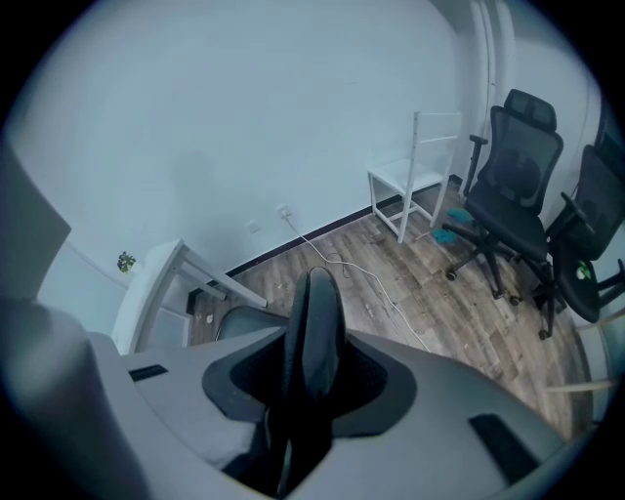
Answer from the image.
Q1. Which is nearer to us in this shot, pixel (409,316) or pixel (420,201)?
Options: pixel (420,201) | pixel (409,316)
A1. pixel (409,316)

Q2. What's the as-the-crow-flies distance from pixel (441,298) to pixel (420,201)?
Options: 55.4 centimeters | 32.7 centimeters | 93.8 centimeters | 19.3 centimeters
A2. 93.8 centimeters

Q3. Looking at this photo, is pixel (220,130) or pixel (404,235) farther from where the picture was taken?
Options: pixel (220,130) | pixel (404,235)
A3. pixel (404,235)

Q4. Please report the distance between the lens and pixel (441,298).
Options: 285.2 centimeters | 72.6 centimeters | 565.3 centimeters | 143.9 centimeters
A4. 72.6 centimeters

